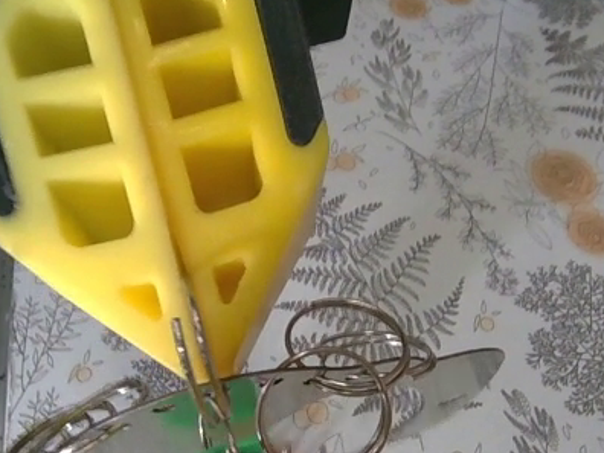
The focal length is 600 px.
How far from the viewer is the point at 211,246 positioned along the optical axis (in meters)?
0.08

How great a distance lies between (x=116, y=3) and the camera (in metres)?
0.08

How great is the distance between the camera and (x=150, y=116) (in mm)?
82

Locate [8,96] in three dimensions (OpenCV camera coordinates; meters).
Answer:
(-0.040, -0.018, 0.079)

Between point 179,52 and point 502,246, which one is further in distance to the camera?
point 502,246

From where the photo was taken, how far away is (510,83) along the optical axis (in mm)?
413

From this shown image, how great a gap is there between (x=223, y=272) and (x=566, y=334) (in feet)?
0.89

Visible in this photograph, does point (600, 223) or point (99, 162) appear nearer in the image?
point (99, 162)

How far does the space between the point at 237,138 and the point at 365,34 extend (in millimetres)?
375

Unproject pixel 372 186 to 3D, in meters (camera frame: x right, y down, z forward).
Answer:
(0.041, -0.023, 0.356)

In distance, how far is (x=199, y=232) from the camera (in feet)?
0.27

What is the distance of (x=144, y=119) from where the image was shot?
8.2 cm

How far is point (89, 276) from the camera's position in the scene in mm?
81

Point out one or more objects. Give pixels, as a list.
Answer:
- keyring (206, 398)

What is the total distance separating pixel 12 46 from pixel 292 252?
4.9 centimetres

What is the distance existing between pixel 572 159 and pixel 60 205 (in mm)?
357

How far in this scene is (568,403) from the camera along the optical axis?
286 mm

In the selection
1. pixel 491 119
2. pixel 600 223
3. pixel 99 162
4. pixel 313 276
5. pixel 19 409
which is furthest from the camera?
pixel 491 119
